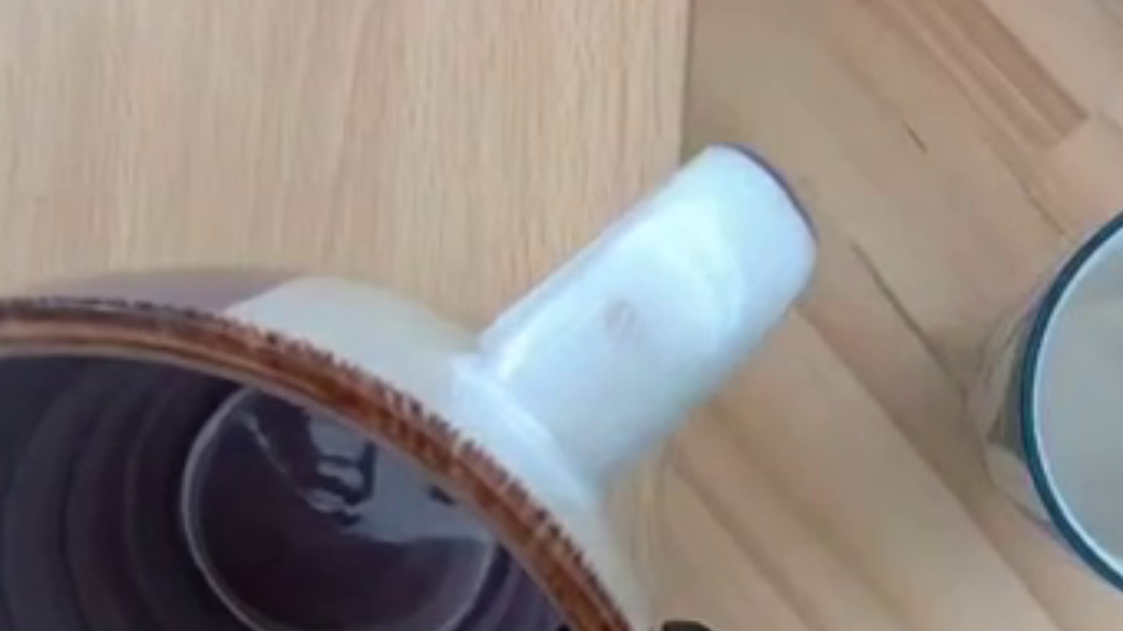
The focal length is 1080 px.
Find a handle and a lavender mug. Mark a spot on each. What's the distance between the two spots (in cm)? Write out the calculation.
Handle: at (609, 351), depth ≈ 11.3 cm
Lavender mug: at (61, 599), depth ≈ 12.9 cm
Gap across the image ≈ 7.1 cm
Depth gap = 12.9 - 11.3 = 1.6 cm
Total distance = √(gap across the image² + depth gap²) = √(7.1² + 1.6²) = 7.3 cm
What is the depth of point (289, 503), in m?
0.143
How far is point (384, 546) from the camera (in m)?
0.144
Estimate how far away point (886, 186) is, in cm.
30.9
